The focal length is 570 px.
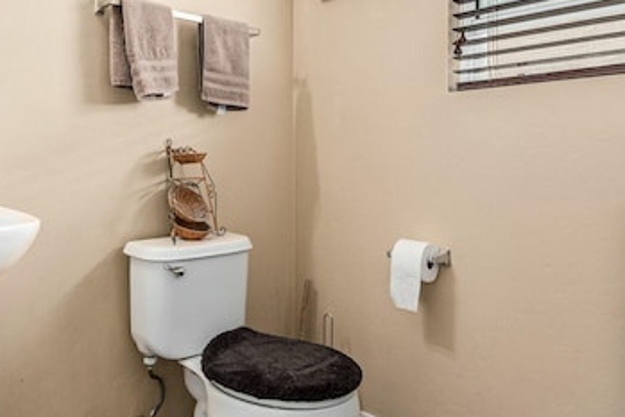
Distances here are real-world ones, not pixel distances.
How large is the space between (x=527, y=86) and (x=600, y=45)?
0.19 metres

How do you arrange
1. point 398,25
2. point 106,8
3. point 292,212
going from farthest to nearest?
point 292,212 > point 398,25 > point 106,8

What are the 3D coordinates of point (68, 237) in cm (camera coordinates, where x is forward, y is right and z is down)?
(158, -71, 8)

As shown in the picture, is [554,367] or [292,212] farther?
[292,212]

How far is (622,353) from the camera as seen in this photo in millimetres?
1643

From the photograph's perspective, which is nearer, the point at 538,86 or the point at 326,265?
the point at 538,86

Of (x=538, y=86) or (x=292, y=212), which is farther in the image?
(x=292, y=212)

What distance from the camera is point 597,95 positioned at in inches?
64.1

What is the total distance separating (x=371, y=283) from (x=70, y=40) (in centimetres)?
129

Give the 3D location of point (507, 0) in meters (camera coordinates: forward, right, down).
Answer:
(1.77, 0.55, -0.61)

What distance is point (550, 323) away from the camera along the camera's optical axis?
68.7 inches

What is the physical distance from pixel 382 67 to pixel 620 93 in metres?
0.69

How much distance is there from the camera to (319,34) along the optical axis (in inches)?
85.8

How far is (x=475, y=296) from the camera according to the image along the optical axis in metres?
1.87

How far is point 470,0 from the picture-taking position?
1.84 meters

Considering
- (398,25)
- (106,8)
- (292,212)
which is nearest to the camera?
(106,8)

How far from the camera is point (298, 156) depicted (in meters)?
2.29

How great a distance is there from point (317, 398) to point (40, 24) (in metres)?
1.22

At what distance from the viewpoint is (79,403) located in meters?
1.64

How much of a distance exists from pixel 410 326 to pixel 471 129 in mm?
672

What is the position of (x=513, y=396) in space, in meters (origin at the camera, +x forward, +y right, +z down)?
(1.83, 0.56, 0.54)

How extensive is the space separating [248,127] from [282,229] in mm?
433

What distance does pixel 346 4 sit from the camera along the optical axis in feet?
6.85
